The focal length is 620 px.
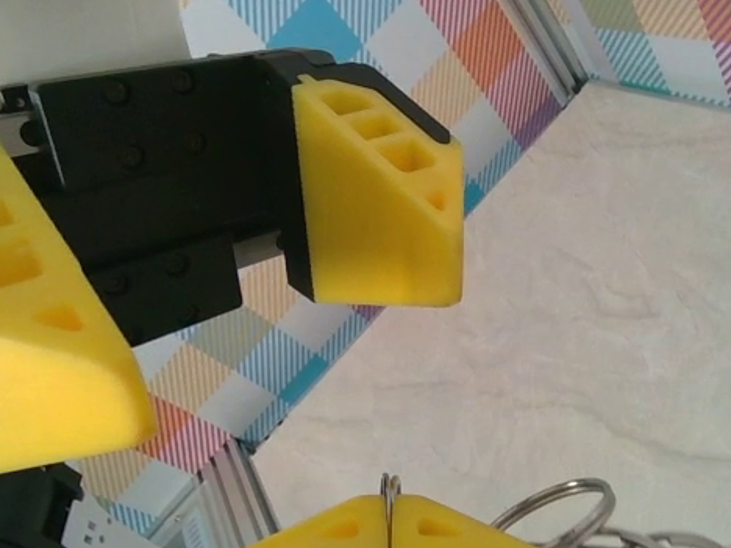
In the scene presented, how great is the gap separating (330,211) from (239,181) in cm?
3.2

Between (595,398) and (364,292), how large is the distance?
49.5 centimetres

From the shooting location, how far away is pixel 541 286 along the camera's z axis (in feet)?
2.290

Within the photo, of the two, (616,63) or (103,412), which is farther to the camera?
(616,63)

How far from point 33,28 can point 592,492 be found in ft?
1.764

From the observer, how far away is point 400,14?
766 millimetres

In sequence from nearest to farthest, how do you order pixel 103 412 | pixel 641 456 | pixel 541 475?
pixel 103 412 < pixel 641 456 < pixel 541 475

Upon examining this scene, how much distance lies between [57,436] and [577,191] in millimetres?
737

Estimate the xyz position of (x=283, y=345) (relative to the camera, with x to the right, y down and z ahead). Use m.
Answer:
(-0.118, 0.104, 0.889)

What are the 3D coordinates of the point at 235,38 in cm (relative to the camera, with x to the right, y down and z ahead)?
(-14.5, -26.3, 69.7)

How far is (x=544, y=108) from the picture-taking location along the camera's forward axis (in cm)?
92.1

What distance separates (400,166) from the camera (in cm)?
13.6

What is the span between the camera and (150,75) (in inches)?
5.72

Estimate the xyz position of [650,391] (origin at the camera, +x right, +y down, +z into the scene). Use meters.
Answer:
(0.260, 0.107, 0.549)

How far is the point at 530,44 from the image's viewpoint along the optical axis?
2.822 ft

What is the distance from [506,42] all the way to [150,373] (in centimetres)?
65.8

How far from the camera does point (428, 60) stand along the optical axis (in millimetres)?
806

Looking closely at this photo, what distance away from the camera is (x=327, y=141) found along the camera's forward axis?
0.465ft

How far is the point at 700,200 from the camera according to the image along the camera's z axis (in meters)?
0.630

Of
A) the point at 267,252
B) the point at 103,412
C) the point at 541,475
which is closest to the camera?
the point at 103,412

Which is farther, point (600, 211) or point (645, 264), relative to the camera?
point (600, 211)

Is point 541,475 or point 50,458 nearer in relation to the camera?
point 50,458

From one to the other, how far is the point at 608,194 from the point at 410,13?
329mm
